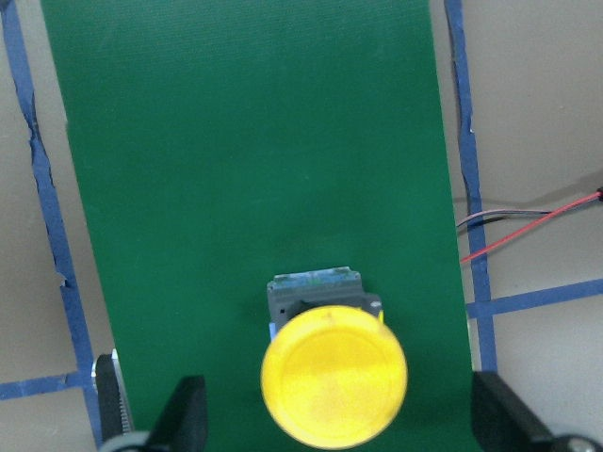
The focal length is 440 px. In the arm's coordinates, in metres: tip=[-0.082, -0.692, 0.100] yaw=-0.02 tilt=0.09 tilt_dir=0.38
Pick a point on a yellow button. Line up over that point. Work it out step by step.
Yellow button: pixel (334, 372)
Spot straight below the gripper: (335, 383)
Offset right in the picture: about -0.003 m
Offset up in the picture: about 0.011 m
Picture right, in the arm's axes = (cos(yaw), sin(yaw)) = (cos(-0.02), sin(-0.02)) = (1.000, -0.020)
Picture up, in the arm's axes = (-sin(yaw), cos(yaw)) = (0.020, 1.000)
Move = offset right * picture right + offset up * picture up = -0.003 * (1.000, -0.020) + 0.011 * (0.020, 1.000) = (-0.003, 0.011) m
Target = tip + move = (-0.082, -0.692) + (-0.003, 0.011) = (-0.085, -0.681) m
Length of the move = sqrt((-0.003)^2 + 0.011^2) = 0.011 m
Lined up before moving (within 0.02 m)? 0.011 < 0.02, so yes
